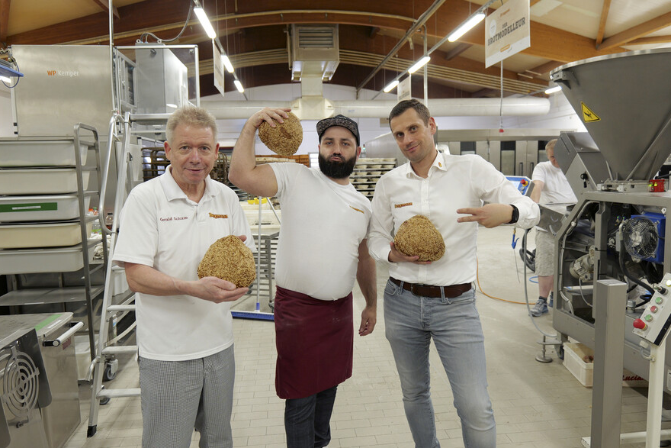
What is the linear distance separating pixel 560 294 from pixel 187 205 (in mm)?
2810

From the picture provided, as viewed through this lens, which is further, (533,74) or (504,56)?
(533,74)

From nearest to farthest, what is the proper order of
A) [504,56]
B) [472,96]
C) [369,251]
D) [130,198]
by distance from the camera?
[130,198]
[369,251]
[504,56]
[472,96]

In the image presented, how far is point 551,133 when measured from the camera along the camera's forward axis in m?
12.9

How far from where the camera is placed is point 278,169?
184 cm

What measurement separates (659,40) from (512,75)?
16.3 feet

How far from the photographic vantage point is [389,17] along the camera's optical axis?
31.0 ft

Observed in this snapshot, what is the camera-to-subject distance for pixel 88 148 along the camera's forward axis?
3128mm

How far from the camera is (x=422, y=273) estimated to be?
72.2 inches

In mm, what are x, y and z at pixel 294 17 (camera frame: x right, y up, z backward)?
(-894, 4530, -9322)

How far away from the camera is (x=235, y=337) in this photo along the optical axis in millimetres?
4175

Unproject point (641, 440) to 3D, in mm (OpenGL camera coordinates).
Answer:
(1662, -1175, -2275)

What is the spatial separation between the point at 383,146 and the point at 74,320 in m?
10.0

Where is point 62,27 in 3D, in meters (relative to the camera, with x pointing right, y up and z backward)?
(-5.08, 3.64, -7.93)

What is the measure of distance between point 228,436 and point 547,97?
1550 cm

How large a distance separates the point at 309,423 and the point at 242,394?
136cm

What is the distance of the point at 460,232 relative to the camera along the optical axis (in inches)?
72.9

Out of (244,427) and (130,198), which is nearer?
(130,198)

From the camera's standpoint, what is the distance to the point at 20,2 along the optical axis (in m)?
6.84

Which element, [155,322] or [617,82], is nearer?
[155,322]

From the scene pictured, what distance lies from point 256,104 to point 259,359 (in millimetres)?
9654

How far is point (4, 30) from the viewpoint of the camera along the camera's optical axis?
720 centimetres

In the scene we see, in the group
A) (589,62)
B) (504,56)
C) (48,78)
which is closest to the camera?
(589,62)
